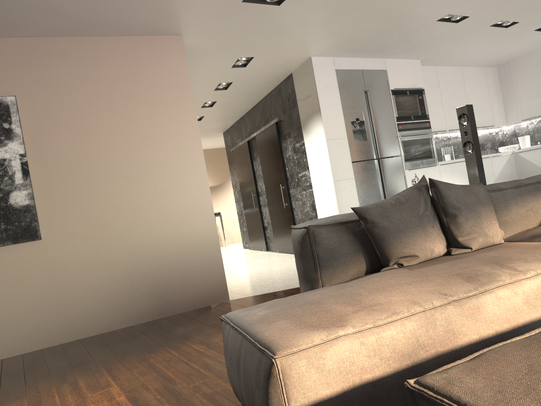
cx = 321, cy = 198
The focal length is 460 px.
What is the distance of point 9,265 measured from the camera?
364cm

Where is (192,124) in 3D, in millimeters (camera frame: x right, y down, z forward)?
(-1197, -683, 4296)

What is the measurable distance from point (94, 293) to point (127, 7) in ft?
7.59

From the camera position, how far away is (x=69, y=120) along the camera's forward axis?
12.7 ft

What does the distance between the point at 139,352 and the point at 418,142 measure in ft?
15.4

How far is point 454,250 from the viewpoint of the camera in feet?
7.11

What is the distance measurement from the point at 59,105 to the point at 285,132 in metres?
3.34

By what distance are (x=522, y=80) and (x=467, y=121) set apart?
5.20 m

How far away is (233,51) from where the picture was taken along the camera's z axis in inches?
196

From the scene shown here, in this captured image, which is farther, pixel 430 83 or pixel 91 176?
pixel 430 83

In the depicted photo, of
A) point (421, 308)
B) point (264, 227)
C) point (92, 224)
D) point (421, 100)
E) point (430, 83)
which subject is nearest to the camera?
point (421, 308)

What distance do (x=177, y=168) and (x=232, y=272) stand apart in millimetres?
2448

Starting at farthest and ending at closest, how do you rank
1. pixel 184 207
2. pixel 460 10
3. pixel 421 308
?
1. pixel 460 10
2. pixel 184 207
3. pixel 421 308

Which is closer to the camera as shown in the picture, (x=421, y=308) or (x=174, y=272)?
(x=421, y=308)

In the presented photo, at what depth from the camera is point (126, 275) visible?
398 centimetres

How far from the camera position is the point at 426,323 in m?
1.51

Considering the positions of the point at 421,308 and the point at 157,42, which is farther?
the point at 157,42

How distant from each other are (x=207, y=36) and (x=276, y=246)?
4.13 m

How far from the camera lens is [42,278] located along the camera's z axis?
147 inches

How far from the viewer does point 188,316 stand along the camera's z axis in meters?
3.92

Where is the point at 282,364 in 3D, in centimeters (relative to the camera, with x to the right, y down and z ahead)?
(-11, 47, 132)

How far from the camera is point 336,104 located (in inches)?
228

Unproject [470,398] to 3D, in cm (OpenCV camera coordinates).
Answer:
(27, 37, 86)
